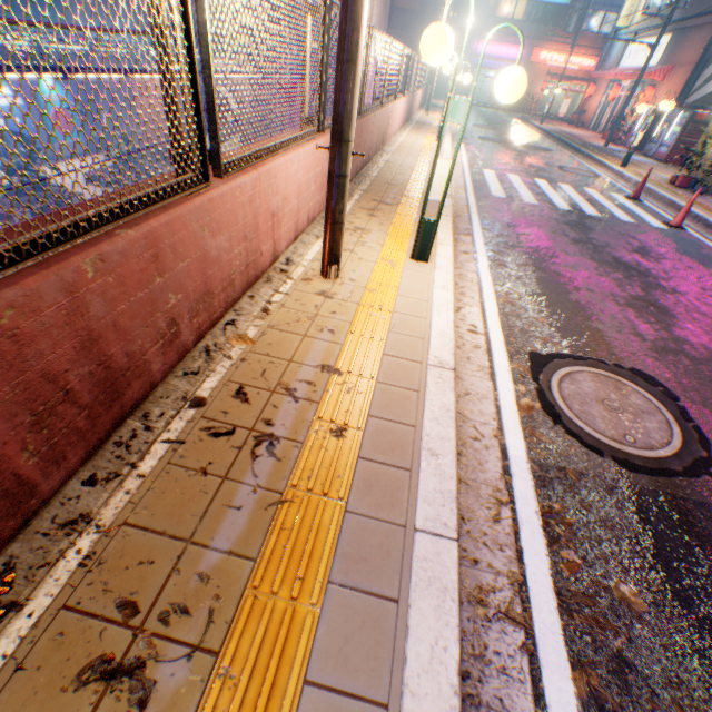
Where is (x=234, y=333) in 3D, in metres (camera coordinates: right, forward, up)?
(-0.98, 2.88, 0.18)

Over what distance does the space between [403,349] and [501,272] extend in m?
2.90

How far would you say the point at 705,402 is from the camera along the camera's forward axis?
3354 mm

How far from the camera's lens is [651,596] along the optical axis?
1.95 m

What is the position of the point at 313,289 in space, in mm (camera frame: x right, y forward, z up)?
(-433, 3602, 670)

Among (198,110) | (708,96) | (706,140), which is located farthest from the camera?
(708,96)

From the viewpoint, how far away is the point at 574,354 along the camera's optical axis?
369cm

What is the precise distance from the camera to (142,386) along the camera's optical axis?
216cm

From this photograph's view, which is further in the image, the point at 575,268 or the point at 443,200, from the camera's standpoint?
the point at 575,268

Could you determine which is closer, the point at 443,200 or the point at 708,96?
the point at 443,200

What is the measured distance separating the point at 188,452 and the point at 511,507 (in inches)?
78.2

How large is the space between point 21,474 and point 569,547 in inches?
111

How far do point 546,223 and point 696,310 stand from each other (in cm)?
329

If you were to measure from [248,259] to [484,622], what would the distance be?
120 inches

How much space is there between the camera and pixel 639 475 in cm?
258

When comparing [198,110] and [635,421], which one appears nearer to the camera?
[198,110]

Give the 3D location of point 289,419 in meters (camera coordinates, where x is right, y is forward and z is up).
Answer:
(-0.43, 2.29, -0.41)

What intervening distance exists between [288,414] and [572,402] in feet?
8.06

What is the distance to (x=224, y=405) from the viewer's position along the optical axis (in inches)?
91.1

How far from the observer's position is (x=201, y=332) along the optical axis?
106 inches

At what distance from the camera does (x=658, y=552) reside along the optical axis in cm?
215

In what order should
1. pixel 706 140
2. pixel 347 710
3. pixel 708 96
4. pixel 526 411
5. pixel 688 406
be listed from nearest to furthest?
pixel 347 710 < pixel 526 411 < pixel 688 406 < pixel 706 140 < pixel 708 96

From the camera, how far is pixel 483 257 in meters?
5.43
